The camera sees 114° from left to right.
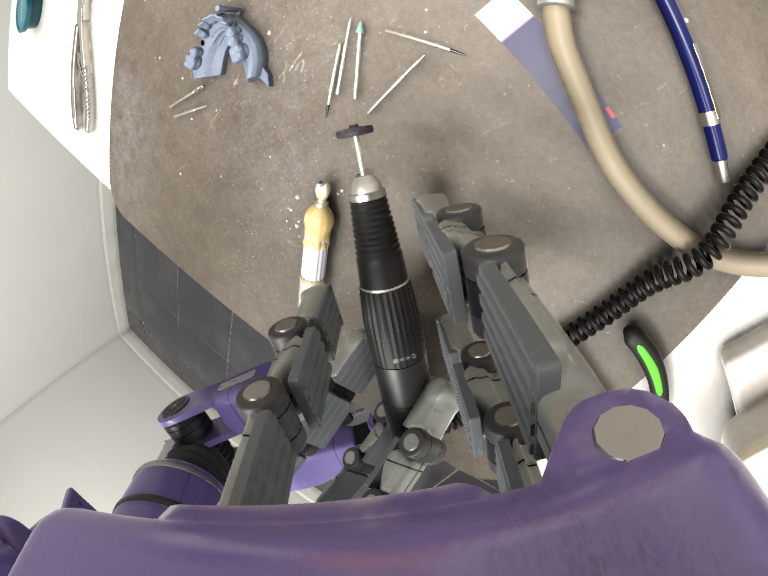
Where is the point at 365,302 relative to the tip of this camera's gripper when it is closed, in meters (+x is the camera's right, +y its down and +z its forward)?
(-0.008, -0.004, 0.021)

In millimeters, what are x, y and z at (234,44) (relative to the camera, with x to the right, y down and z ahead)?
(-89, -145, 186)

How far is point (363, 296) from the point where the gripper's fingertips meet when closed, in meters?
0.02

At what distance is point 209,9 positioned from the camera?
199 millimetres

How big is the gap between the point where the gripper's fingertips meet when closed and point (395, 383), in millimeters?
48

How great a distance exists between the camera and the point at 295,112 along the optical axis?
0.21 m

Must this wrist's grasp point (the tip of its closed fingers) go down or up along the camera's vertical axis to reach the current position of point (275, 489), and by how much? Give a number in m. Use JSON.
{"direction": "down", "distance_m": 0.038}

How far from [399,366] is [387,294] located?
0.04m

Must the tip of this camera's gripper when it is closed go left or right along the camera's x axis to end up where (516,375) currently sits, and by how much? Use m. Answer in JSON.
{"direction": "right", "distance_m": 0.021}

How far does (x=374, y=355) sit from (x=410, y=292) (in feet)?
0.12

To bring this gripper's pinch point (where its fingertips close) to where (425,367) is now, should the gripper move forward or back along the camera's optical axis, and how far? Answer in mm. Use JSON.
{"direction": "forward", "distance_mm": 37}

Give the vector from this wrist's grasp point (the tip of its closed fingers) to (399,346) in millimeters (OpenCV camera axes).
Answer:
(7, 15, 24)

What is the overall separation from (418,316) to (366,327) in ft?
0.08

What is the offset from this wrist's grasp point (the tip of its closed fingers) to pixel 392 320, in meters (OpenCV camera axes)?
(0.004, 0.003, 0.019)

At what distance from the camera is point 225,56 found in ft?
0.69

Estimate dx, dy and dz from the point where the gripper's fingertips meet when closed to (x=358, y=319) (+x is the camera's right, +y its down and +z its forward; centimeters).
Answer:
(-1.7, 1.1, 11.8)

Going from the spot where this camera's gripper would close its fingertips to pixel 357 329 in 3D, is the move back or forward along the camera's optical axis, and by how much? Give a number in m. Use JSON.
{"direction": "forward", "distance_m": 0.050}

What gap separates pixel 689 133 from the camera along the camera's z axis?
12.6cm

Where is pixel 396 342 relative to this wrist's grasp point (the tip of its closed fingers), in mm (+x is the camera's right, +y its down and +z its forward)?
(6, 13, 23)

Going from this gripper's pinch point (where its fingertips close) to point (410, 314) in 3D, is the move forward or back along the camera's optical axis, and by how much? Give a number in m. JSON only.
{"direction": "forward", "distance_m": 0.022}
